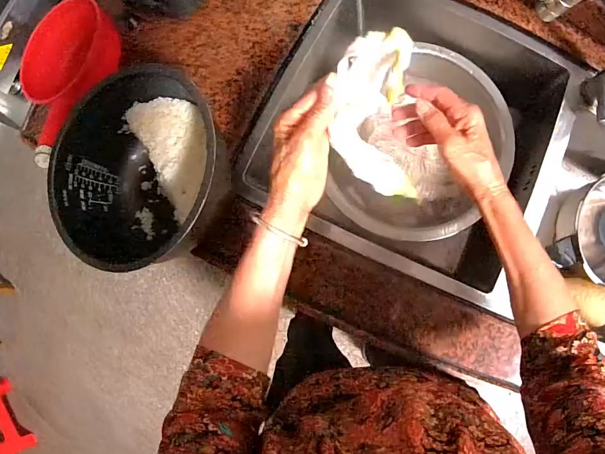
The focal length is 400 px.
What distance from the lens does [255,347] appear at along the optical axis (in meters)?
0.362

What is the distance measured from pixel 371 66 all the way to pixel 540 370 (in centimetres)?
34.0

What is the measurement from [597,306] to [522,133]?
1.081 feet

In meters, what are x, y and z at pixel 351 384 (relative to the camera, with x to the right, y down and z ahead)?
(0.052, 0.184, 0.439)

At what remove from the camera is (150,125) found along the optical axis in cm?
49.4

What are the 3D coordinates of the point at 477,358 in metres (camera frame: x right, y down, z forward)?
(0.229, 0.182, 0.480)

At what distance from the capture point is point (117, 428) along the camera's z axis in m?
1.390

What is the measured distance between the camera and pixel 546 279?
32.6 centimetres

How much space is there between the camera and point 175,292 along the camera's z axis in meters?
1.417

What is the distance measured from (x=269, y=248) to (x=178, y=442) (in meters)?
0.191

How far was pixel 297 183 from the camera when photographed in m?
0.349

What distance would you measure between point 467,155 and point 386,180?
0.449 ft

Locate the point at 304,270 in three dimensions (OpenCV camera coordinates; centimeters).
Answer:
(0.2, 5.9, 53.5)

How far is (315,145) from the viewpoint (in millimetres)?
344

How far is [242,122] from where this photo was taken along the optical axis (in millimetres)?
558

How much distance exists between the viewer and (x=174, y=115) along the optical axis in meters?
0.486
